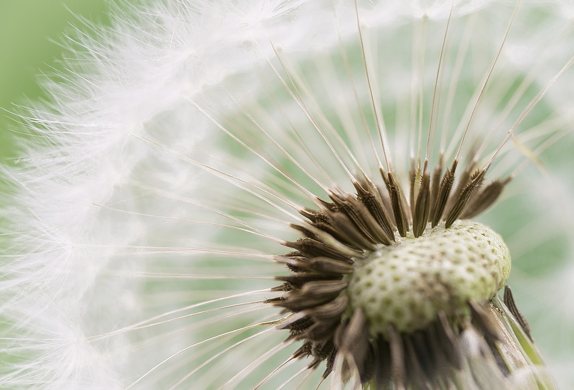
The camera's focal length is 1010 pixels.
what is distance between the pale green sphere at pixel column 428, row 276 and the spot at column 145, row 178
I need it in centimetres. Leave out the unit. 2.4
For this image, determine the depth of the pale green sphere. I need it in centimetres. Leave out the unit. 5.1
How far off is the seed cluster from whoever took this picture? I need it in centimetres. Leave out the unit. 5.3
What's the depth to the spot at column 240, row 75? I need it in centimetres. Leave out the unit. 6.7
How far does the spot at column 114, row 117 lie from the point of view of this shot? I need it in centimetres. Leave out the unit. 6.2
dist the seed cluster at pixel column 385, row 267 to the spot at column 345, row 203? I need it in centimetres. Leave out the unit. 0.5
